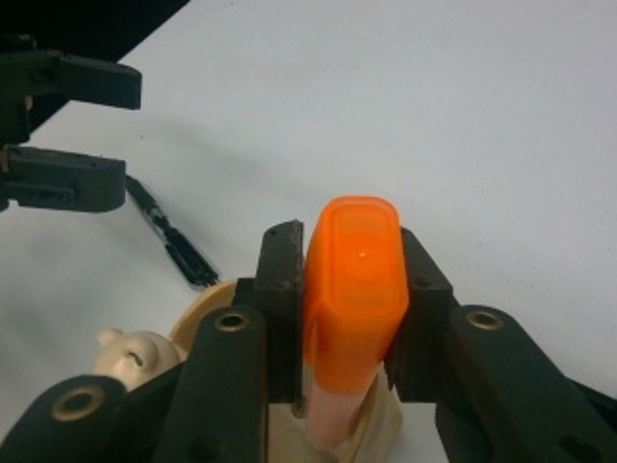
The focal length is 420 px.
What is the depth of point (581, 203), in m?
0.207
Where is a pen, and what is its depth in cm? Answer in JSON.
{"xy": [195, 267], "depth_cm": 25.3}
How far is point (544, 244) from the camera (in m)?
0.202
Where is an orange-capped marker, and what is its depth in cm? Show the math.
Location: (357, 298)
Opposite edges: (305, 321), (398, 324)
Apparent size = sqrt((398 - 305)^2 + (324 - 321)^2) = 93 px
Real size: about 1.7 cm
Distance = focal length * real size / apparent size = 420 * 1.7 / 93 = 7.7 cm
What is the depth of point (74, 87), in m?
0.238
